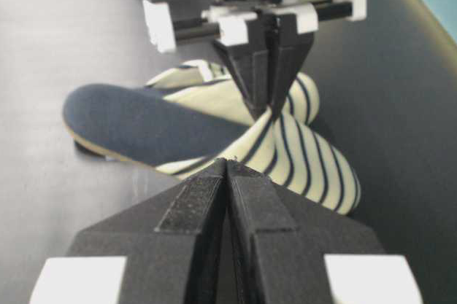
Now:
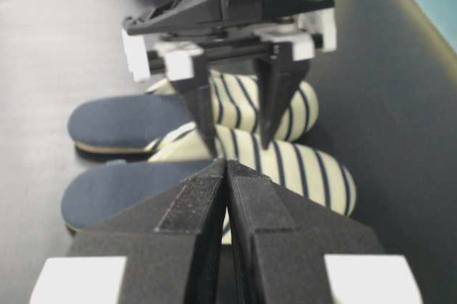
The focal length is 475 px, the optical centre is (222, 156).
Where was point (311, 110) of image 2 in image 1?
[312, 104]
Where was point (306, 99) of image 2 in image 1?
[306, 91]
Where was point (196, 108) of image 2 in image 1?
moved
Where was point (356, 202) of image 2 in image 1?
[358, 196]
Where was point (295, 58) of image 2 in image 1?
moved
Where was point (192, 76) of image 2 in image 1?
moved
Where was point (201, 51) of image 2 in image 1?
moved
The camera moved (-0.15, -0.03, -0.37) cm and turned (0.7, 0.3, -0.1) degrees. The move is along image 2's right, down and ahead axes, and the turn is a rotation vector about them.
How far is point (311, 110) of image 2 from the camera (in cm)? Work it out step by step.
In image 1: (312, 104)
Lens distortion: small
Corrected for the turn = (312, 104) rotated by (-0.7, -0.3, 0.1) degrees = (309, 110)
Shift in x = 309 − 311 = -2 px, too small to triangulate
Estimated depth ≈ 46.8 cm
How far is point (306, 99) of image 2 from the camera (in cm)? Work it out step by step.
In image 1: (306, 91)
Lens distortion: small
Corrected for the turn = (306, 91) rotated by (-0.7, -0.3, 0.1) degrees = (303, 97)
Shift in x = 303 − 306 = -3 px, too small to triangulate
Estimated depth ≈ 46.6 cm
